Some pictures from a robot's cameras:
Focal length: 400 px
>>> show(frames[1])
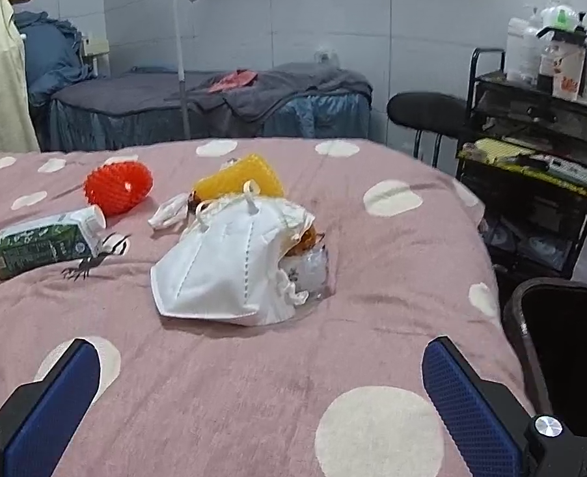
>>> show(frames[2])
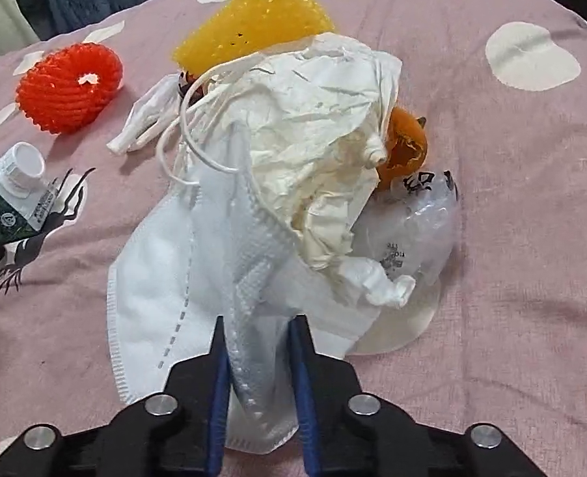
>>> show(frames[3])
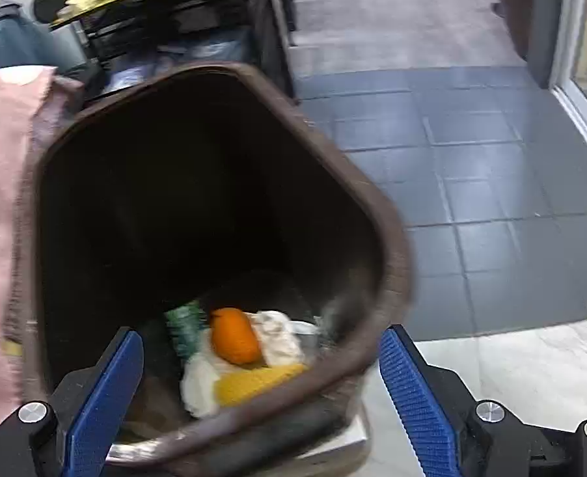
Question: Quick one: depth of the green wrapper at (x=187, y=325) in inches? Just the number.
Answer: 17.9

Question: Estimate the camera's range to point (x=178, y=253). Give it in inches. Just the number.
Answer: 17.9

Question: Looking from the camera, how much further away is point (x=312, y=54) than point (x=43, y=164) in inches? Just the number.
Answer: 59.7

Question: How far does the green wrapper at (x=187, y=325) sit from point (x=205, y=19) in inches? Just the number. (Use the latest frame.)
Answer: 22.4

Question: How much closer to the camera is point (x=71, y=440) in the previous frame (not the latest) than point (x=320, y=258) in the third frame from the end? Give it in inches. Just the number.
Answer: 11.0

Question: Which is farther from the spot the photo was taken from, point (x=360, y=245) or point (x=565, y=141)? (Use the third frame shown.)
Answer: point (x=565, y=141)

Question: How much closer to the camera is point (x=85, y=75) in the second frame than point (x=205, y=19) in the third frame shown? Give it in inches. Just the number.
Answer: 16.3

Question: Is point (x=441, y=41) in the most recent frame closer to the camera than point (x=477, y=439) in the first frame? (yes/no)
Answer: no

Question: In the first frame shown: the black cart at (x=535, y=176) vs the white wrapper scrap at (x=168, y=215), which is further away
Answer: black cart

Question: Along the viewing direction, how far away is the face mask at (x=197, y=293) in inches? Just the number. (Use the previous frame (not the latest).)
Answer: 5.1

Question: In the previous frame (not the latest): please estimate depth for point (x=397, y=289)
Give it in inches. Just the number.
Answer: 5.7

